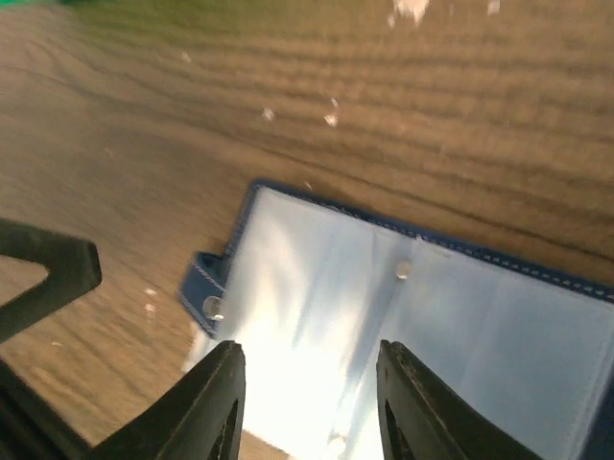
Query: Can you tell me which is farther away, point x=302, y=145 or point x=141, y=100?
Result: point x=141, y=100
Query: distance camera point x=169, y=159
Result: 20.2cm
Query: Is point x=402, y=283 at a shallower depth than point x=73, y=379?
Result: yes
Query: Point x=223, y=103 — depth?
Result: 19.1cm
